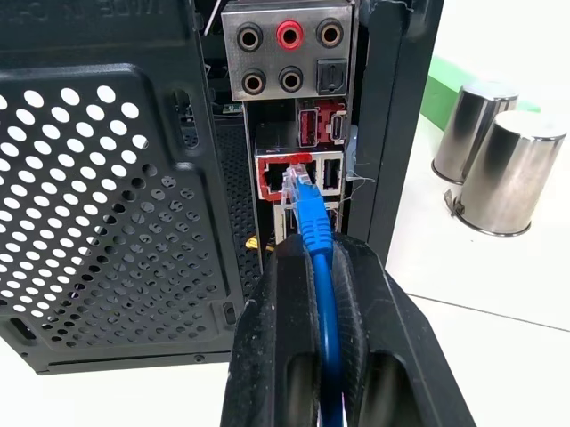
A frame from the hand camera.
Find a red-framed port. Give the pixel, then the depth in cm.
<276, 176>, 14 cm

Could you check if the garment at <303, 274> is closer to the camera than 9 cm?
I can't spot any garment.

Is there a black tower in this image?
Yes

